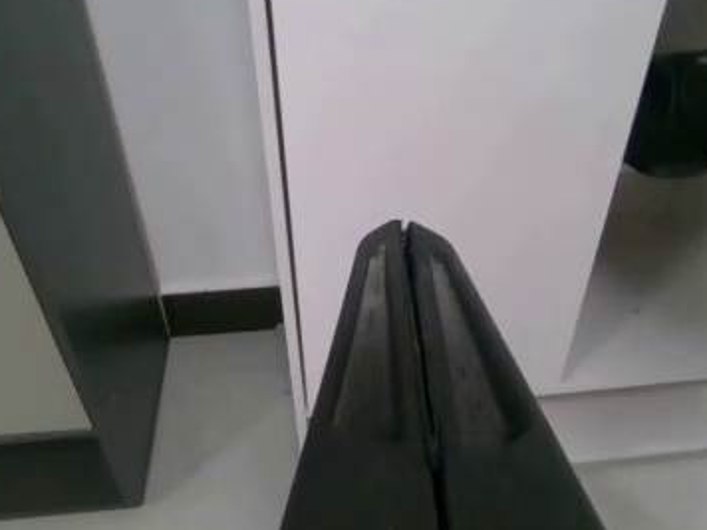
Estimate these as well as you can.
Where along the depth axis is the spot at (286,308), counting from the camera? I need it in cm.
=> 51.0cm
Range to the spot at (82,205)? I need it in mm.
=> 564mm
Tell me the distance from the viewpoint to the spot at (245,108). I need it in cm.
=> 68.1cm
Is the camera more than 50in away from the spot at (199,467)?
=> No
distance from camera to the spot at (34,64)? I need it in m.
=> 0.480m
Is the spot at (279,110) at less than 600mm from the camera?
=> Yes
